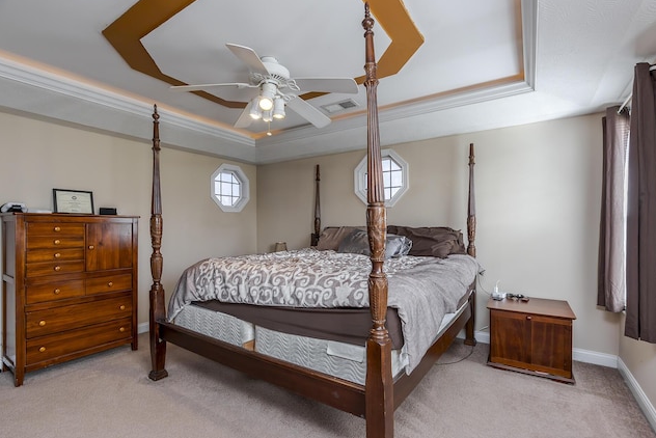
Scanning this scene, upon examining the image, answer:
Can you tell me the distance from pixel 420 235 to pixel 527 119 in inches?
60.6

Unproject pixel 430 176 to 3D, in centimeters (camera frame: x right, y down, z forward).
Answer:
(121, -50, 387)

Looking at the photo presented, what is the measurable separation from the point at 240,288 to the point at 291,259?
0.74 metres

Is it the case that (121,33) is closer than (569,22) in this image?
No

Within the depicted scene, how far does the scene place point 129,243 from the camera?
3.33 m

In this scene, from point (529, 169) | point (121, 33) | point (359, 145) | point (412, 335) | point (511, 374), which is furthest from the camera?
point (359, 145)

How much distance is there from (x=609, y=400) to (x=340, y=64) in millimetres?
3185

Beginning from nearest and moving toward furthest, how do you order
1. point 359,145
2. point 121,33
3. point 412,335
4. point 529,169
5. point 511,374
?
1. point 412,335
2. point 121,33
3. point 511,374
4. point 529,169
5. point 359,145

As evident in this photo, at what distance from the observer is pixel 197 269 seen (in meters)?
2.50

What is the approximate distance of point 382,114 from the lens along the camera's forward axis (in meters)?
3.65

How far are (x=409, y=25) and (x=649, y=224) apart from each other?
1.89 m

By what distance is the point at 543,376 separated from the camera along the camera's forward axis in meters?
2.62

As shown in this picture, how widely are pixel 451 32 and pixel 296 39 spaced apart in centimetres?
106

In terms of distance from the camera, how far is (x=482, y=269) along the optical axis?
352 centimetres

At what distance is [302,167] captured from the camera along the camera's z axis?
4.95 metres

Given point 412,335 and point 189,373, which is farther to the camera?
point 189,373

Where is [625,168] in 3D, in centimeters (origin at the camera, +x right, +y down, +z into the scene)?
(241, -41, 265)

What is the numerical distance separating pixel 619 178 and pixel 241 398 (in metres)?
3.39

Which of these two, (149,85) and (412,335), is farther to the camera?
(149,85)

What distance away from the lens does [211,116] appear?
161 inches

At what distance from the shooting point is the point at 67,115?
3095 mm

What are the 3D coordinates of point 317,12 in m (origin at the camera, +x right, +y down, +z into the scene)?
(-0.07, -1.27, 2.03)

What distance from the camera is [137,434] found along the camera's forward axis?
1982 millimetres
